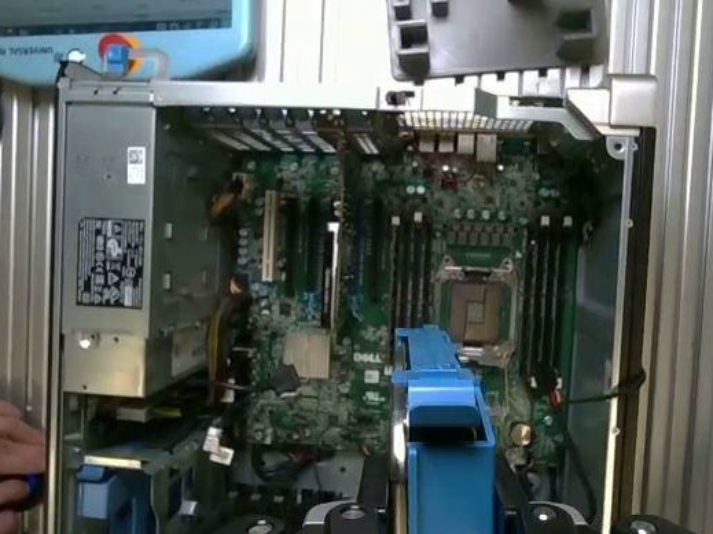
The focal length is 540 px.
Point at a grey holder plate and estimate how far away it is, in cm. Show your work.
Location: (456, 25)
Edge pixels: (389, 7), (603, 1)
Span in pixels = √((603 - 389)² + (7 - 1)²) = 214 px
True span ≈ 20.4 cm
Distance from the camera = focal length × true span / span in pixels = 540 × 20.4 / 214 = 51.5 cm
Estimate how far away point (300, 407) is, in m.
0.53
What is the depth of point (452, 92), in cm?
35.8
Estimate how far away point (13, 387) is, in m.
0.58
